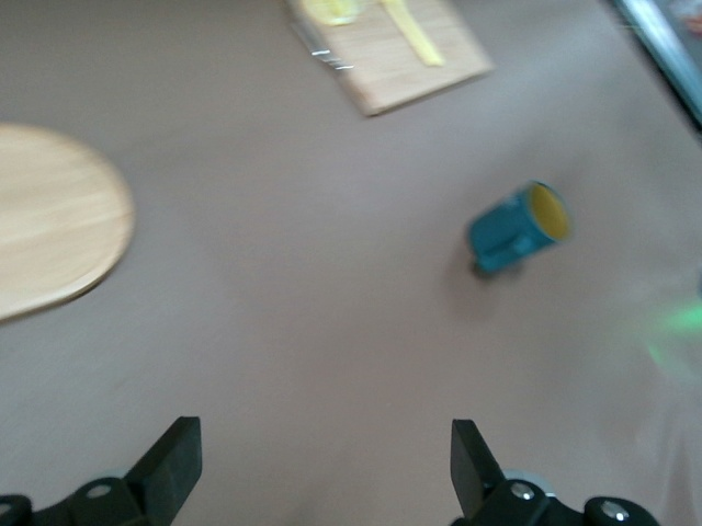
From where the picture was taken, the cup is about eighteen inches away.
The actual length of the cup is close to five inches.
